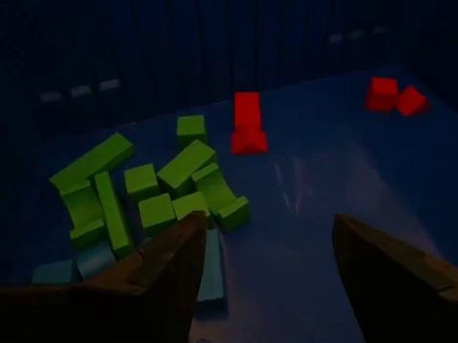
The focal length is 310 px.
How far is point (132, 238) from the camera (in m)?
0.285
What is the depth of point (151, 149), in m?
0.373
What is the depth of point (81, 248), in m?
0.280
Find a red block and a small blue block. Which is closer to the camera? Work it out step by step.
Red block: pixel (383, 93), depth ≈ 38.0 cm
Small blue block: pixel (96, 257), depth ≈ 26.7 cm
Comparison: 26.7 < 38.0
Answer: small blue block
